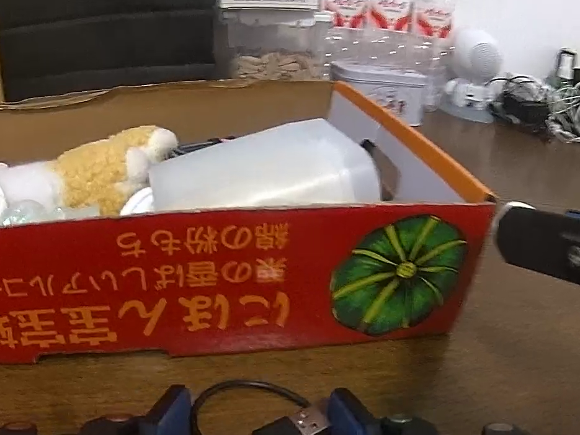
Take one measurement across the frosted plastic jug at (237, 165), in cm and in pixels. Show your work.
Physical size: about 9.1 cm
Endpoints: (151, 169), (373, 160)
Size in the image = sqrt((373 - 151)^2 + (169 - 160)^2) = 222 px
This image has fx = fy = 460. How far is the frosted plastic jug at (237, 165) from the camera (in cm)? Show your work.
Distance from the camera = focal length * physical size / size in the image = 460 * 9.1 / 222 = 18.9 cm
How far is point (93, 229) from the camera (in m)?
0.146
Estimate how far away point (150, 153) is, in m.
0.247
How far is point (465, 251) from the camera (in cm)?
17.7
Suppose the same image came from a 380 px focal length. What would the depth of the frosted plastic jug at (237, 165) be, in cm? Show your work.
Distance from the camera = focal length * physical size / size in the image = 380 * 9.1 / 222 = 15.6 cm
